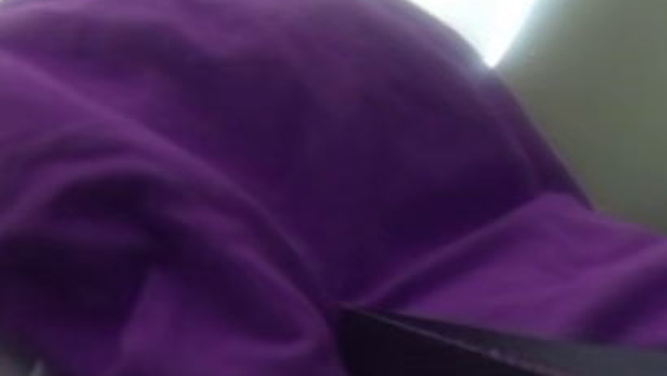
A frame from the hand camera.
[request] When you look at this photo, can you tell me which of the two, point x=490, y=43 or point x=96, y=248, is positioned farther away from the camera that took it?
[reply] point x=490, y=43
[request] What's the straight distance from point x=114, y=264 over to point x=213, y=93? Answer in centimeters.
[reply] approximately 5.0 cm
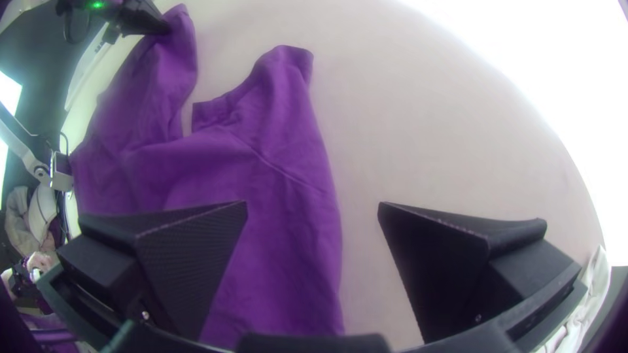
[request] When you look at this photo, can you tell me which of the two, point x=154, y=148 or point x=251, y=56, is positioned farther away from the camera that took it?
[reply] point x=251, y=56
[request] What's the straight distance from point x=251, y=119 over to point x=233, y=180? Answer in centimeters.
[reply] approximately 5.8 cm
